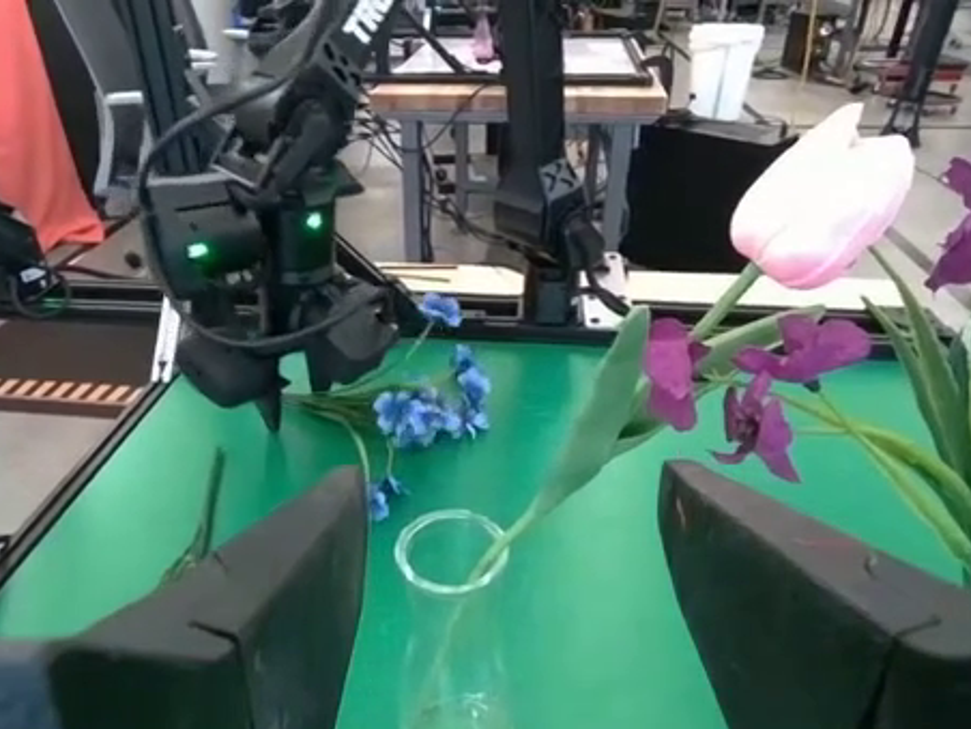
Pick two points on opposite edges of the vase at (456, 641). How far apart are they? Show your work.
True size ≈ 4.0 cm
Endpoints: (409, 643), (499, 641)
Apparent size = sqrt((499 - 409)^2 + (643 - 641)^2) = 90 px
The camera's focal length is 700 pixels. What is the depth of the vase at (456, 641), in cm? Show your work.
Distance = focal length * true size / apparent size = 700 * 4.0 / 90 = 31.1 cm
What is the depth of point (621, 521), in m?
0.495
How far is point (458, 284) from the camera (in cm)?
80.1
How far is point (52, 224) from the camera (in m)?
3.216
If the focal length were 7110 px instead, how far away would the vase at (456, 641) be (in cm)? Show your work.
Distance = focal length * true size / apparent size = 7110 * 4.0 / 90 = 316.0 cm
